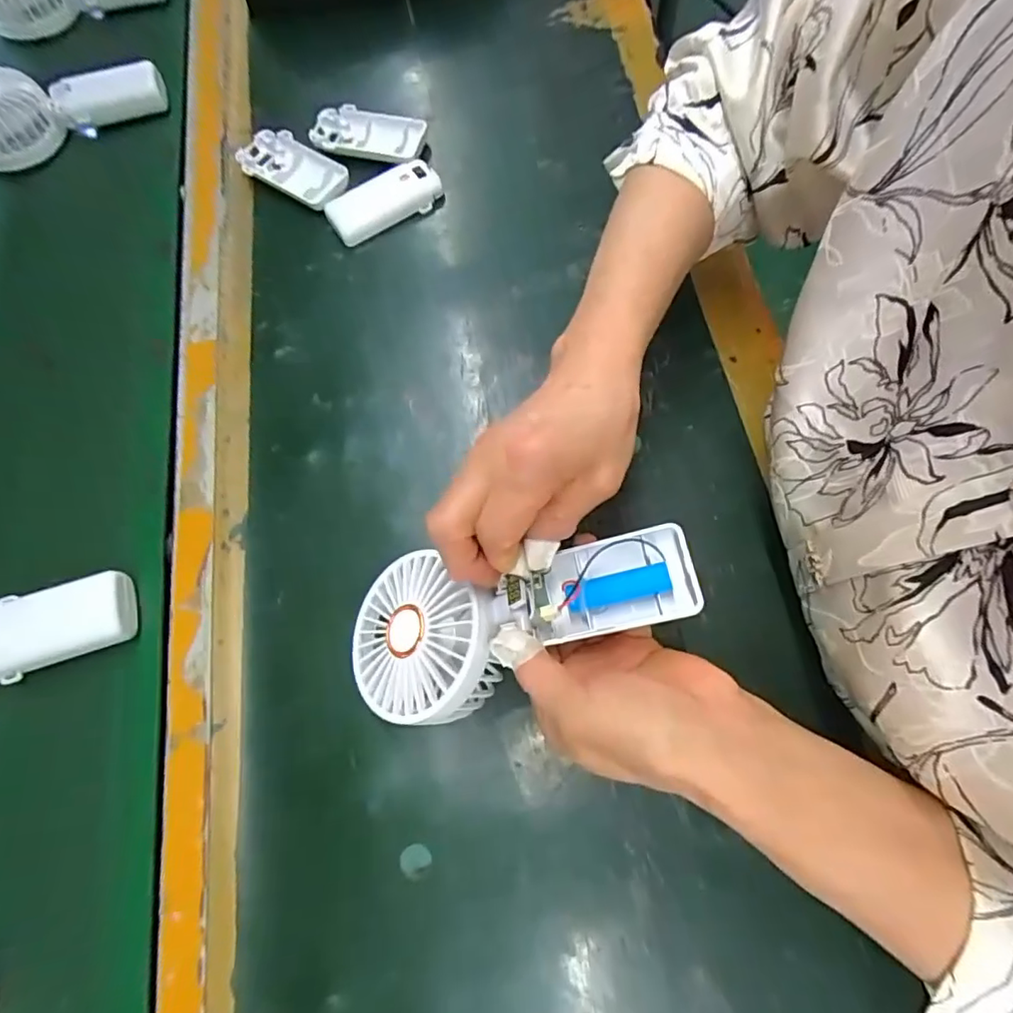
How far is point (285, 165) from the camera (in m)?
0.46
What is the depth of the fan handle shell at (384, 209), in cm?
44.2
